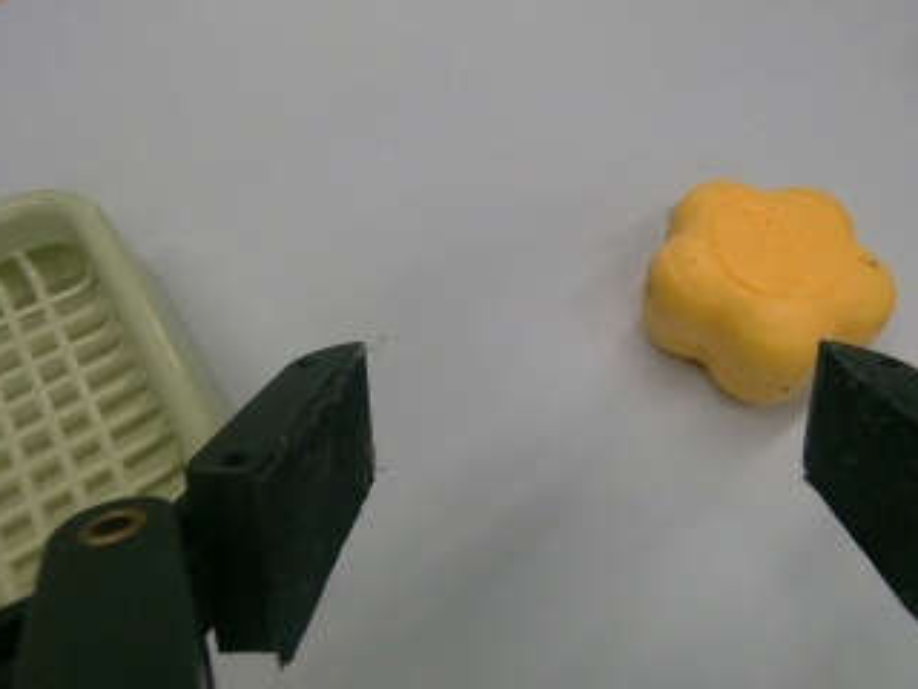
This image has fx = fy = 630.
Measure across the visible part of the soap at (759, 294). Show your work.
Real span ≈ 6.1 cm
Opposite edges: (707, 371), (828, 197)
Apparent span = √((828 - 707)² + (371 - 197)²) = 212 px
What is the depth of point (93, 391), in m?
0.16
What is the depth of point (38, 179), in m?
0.22
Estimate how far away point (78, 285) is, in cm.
17.4
